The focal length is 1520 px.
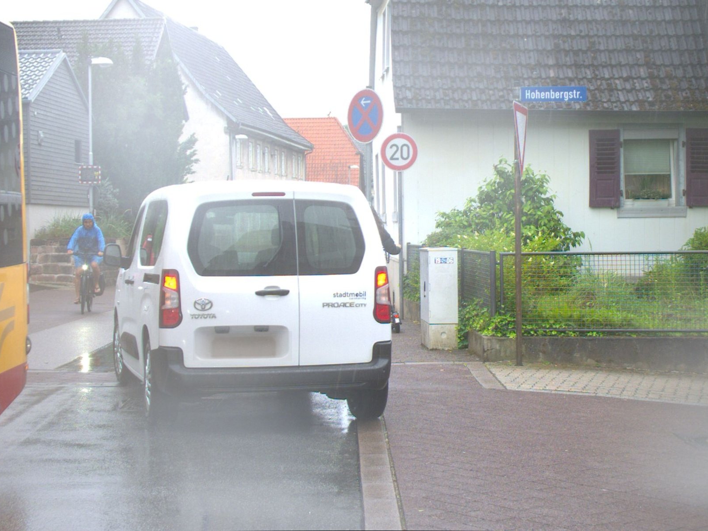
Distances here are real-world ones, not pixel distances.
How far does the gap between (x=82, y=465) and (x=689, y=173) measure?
661 inches

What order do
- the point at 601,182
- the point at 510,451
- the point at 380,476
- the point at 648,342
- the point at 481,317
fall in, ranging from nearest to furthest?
the point at 380,476 < the point at 510,451 < the point at 648,342 < the point at 481,317 < the point at 601,182

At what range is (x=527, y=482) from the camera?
358 inches

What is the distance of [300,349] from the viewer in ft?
34.8

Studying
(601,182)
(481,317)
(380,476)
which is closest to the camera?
(380,476)

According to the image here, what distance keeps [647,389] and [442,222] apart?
11.1 meters

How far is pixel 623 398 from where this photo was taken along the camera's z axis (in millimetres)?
13204

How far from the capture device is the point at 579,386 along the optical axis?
13.7 meters

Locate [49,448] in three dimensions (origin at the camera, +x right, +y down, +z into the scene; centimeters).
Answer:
(-207, 123, 1030)

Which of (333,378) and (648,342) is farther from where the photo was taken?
(648,342)

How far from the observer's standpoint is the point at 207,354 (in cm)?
1050

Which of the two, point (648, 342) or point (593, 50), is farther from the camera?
point (593, 50)

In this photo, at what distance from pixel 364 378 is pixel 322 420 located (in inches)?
17.1

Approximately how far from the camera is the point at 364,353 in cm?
1072

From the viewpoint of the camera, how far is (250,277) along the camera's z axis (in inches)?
415

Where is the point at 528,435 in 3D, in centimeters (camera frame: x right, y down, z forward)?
(126, 122, 1097)

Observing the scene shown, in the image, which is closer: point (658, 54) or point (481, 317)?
point (481, 317)

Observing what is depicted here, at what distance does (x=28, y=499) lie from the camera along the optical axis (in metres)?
8.30

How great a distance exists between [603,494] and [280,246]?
302cm

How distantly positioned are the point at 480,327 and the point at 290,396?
641 centimetres

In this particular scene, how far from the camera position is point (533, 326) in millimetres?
15133

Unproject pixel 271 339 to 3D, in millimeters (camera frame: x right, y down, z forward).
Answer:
(-578, 511, 10586)

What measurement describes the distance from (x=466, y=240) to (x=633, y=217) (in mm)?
5281
